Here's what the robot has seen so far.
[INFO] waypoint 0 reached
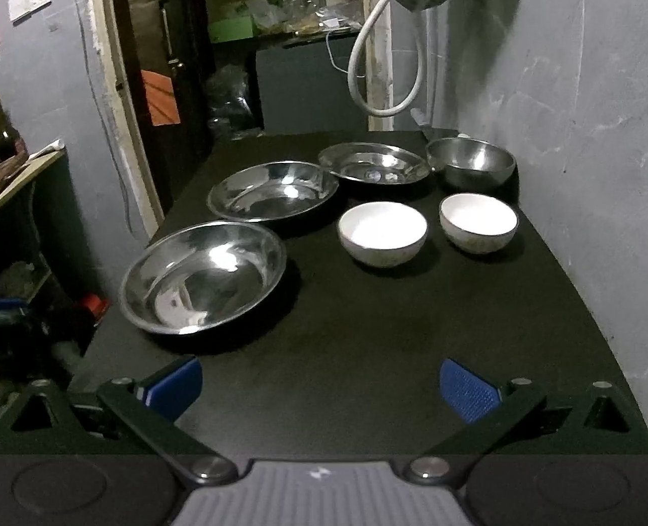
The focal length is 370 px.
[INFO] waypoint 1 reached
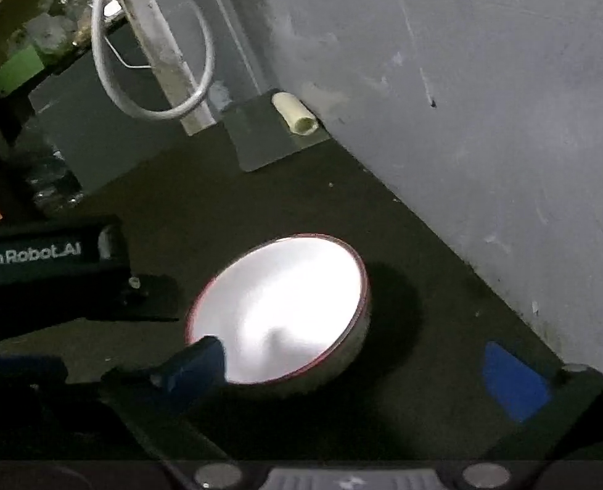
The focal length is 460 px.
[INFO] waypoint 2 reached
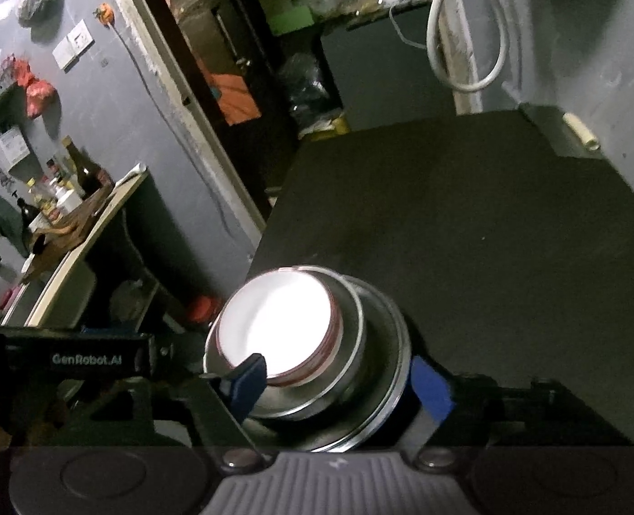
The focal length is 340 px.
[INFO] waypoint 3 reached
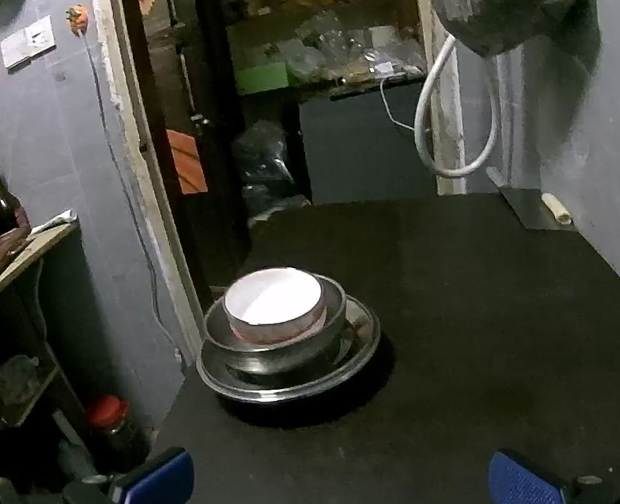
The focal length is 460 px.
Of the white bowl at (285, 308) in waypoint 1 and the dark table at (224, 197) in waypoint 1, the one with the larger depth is the dark table.
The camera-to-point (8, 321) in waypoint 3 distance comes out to forty-four inches.
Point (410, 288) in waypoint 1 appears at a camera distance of eight inches.
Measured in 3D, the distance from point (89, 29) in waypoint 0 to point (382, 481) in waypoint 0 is forty-five inches.
